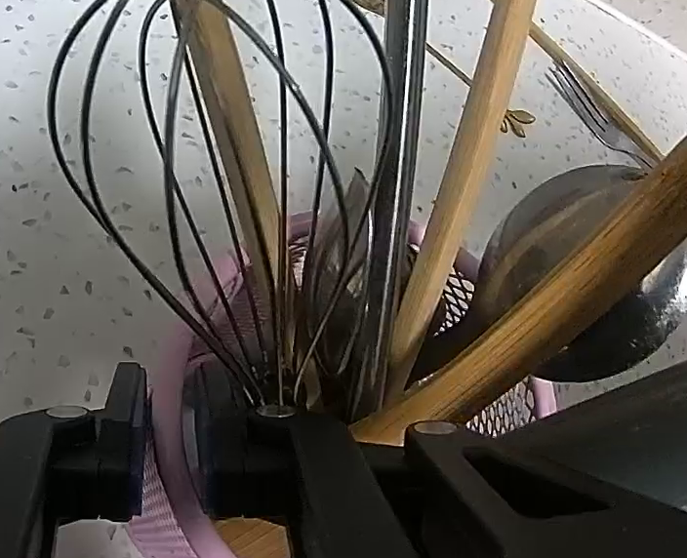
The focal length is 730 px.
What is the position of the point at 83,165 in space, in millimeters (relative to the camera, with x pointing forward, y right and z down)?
(239, -89, -39)

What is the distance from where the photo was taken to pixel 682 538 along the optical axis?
7.1cm

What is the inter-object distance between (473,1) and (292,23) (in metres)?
0.11

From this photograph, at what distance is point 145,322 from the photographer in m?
0.23

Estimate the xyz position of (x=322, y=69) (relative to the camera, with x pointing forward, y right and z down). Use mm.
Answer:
(297, -7, -87)

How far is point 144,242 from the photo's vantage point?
239mm

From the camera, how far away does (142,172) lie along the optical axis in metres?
0.25

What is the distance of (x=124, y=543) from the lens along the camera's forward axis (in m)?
0.20

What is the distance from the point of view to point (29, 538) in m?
0.07

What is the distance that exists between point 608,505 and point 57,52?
0.25 meters

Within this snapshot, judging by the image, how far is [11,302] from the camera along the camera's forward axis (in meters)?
0.21

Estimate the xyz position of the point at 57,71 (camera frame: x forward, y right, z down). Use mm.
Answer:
(245, -103, -76)

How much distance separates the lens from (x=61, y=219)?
22.9 cm

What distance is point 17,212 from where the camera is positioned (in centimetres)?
22.4

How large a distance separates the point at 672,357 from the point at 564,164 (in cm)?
10.5
